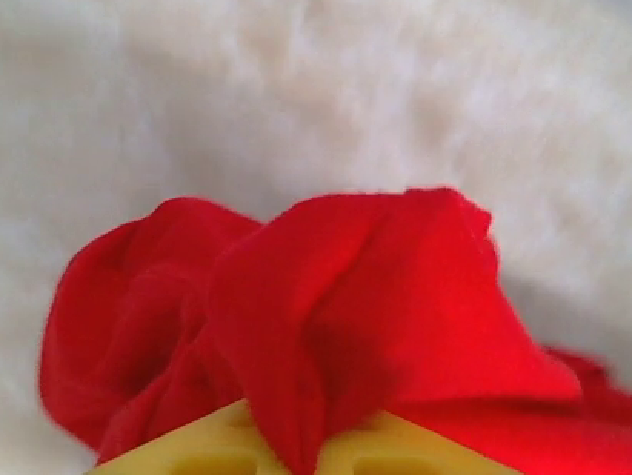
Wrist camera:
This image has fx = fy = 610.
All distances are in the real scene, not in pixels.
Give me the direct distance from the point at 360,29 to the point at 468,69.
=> 9.5 cm
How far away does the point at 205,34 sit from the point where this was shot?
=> 38.1 cm
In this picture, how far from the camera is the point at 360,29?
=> 43.6 cm
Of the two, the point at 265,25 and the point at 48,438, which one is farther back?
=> the point at 265,25
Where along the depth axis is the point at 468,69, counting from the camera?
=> 46.9 cm
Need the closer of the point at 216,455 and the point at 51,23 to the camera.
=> the point at 216,455
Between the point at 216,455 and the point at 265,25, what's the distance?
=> 37.1 cm
